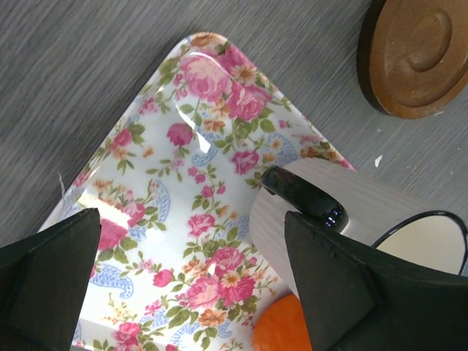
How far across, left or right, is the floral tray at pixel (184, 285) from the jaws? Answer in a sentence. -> To be in line with the floral tray, the fingertips should slide 7 mm to the left.
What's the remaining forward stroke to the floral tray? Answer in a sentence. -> Along the gripper's pointing direction, the floral tray lies ahead of the fingertips by 8 mm.
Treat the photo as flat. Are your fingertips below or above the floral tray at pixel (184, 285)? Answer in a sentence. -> In the photo, the fingertips are above the floral tray at pixel (184, 285).
